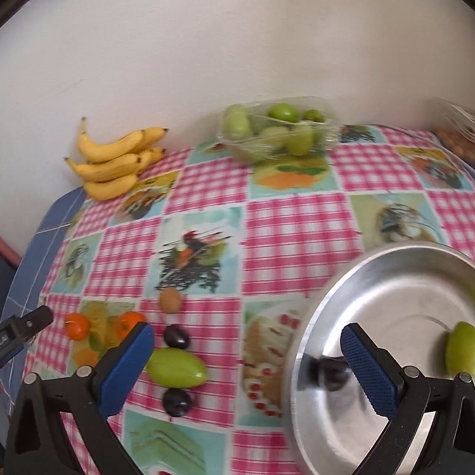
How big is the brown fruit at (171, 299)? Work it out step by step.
True span ≈ 2.7 cm
Endpoints: (171, 287), (171, 314)
Span in pixels = 314 − 287 = 27 px
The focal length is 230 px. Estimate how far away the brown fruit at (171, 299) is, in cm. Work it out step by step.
Distance = focal length × true span / span in pixels = 230 × 2.7 / 27 = 23.0 cm
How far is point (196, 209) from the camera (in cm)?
29.6
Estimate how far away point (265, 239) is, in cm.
24.5
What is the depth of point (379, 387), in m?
0.064
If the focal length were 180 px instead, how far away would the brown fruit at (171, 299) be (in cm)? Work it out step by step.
Distance = focal length × true span / span in pixels = 180 × 2.7 / 27 = 18.0 cm
